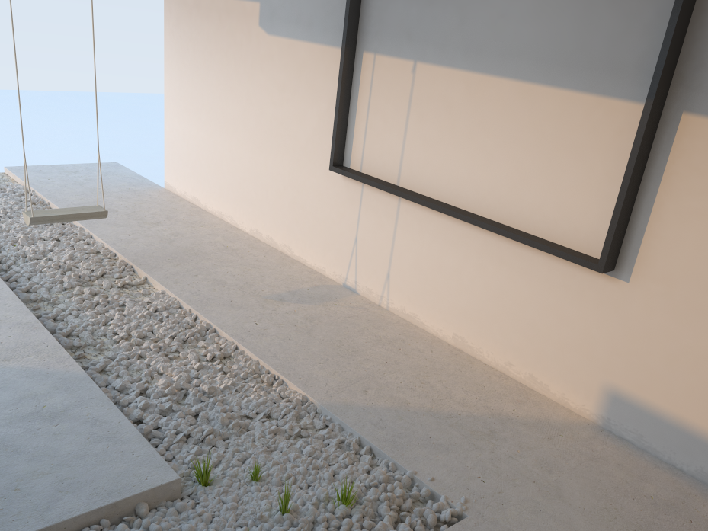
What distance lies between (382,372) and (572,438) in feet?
3.25

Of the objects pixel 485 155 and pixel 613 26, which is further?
pixel 485 155

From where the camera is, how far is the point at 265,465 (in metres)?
2.67

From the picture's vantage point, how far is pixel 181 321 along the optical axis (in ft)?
12.6

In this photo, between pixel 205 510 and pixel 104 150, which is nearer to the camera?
pixel 205 510

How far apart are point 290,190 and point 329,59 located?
3.14 ft

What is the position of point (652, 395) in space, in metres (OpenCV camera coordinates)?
(1.35, 0.59, 3.01)

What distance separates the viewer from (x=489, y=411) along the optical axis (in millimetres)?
3232

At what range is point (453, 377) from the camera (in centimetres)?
352

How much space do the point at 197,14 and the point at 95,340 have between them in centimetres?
303

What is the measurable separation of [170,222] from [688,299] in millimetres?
3881

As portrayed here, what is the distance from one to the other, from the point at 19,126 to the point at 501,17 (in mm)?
10354

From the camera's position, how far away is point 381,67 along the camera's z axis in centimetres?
401

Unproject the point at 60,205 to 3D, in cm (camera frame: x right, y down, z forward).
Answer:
(-236, -48, 549)

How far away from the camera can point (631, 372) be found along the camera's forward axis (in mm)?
3074

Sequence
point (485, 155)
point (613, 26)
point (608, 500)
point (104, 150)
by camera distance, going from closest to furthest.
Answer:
point (608, 500), point (613, 26), point (485, 155), point (104, 150)

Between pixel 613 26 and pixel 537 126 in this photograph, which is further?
pixel 537 126

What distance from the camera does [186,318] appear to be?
12.7 feet

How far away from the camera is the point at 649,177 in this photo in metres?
2.92

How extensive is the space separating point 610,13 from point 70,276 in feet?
10.9

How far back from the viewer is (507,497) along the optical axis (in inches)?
103

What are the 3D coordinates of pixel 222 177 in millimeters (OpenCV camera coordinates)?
(-1061, -703, 5547)

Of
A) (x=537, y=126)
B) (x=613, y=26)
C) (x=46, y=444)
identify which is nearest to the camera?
(x=46, y=444)
